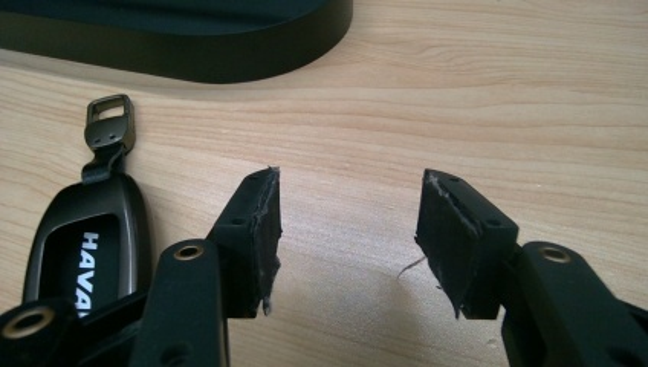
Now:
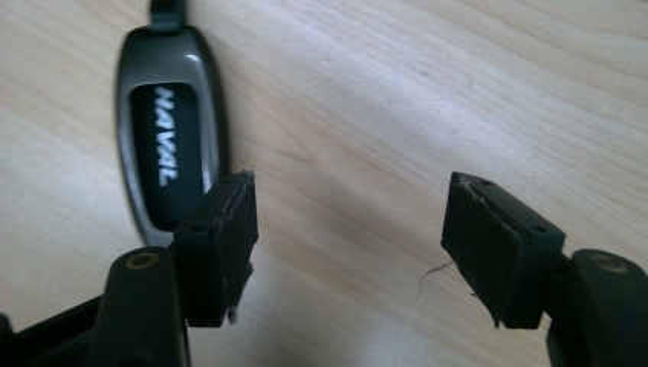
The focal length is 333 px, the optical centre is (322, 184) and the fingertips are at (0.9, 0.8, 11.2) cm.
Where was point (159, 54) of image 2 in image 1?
[86, 196]
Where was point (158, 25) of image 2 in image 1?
[87, 179]
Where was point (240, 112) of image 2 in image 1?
[166, 236]
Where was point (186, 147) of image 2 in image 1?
[105, 281]
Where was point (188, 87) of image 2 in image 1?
[111, 217]
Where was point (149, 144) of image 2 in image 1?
[67, 289]
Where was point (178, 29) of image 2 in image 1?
[107, 178]
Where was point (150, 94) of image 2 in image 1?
[77, 240]
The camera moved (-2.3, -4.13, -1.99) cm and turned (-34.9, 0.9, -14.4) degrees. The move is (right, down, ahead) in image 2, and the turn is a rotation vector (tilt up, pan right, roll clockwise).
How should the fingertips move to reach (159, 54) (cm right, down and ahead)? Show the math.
In image 1: (86, 196)
Lens distortion: small
Without the rotation = (86, 196) rotated by (34.9, -0.9, 14.4) degrees = (50, -116)
Disparity in y = -116 - 54 = -170 px
Pixels from centre = -116 - 184 = -300 px
Depth = (focal length * move down - pixels from centre * move ahead) / disparity = (333 * (-4.13) - (-300) * (-1.99)) / (-170) = (-1375.29 - 597) / (-170) = -1972.29 / (-170) = 11.6 cm
Right of the camera = (x - centre x) * depth / focal length = (159 - 322) * 11.6 / 333 = -5.7 cm
Down from the camera = (y - centre y) * depth / focal length = (54 - 184) * 11.6 / 333 = -4.5 cm
From the fingertips = (right, down, depth) - fingertips = (-5.7, -4.5, 11.6) - (0.9, 0.8, 11.2) = (-6.6, -5.3, 0.4) cm
If I closed now, would that point be between the fingertips? no
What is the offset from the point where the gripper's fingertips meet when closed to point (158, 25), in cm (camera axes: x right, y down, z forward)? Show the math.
In image 1: (87, 179)
Lens distortion: small
Without the rotation = (87, 179) rotated by (34.9, -0.9, 14.4) degrees = (46, -145)
Disparity in y = -145 - 25 = -170 px
Pixels from centre = -145 - 184 = -329 px
Depth = (focal length * move down - pixels from centre * move ahead) / disparity = (333 * (-4.13) - (-329) * (-1.99)) / (-170) = (-1375.29 - 654.71) / (-170) = -2030 / (-170) = 11.9 cm
Right of the camera = (x - centre x) * depth / focal length = (158 - 322) * 11.9 / 333 = -5.9 cm
Down from the camera = (y - centre y) * depth / focal length = (25 - 184) * 11.9 / 333 = -5.7 cm
From the fingertips = (right, down, depth) - fingertips = (-5.9, -5.7, 11.9) - (0.9, 0.8, 11.2) = (-6.8, -6.5, 0.7) cm
If I closed now, would that point be between the fingertips? no
